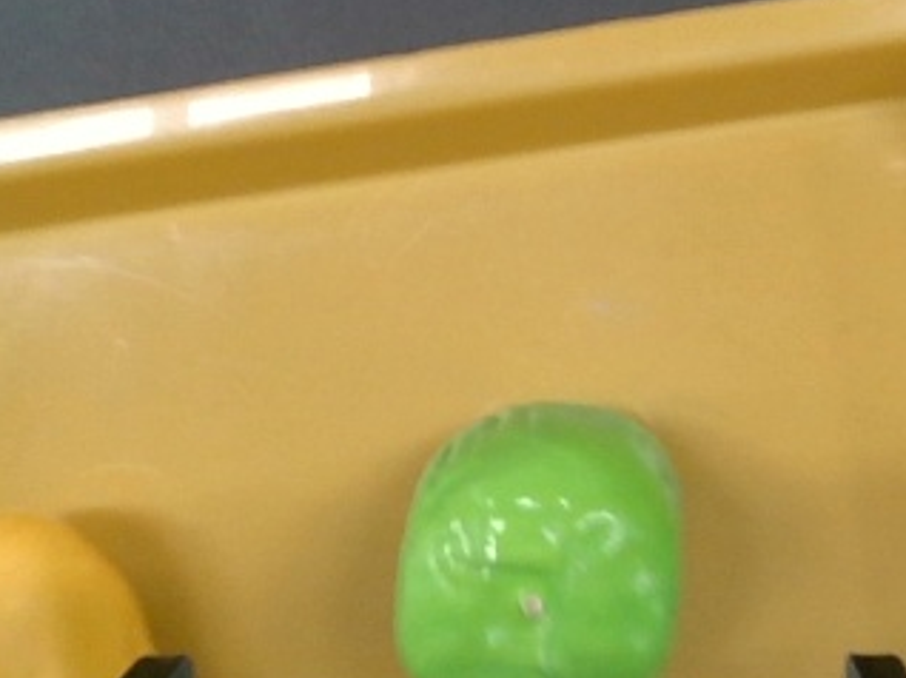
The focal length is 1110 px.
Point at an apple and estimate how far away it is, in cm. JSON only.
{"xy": [539, 568], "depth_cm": 21.1}
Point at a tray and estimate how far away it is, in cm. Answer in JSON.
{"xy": [850, 274], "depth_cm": 28.2}
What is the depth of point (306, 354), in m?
0.28
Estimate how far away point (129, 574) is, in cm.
28.4
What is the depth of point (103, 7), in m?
0.28
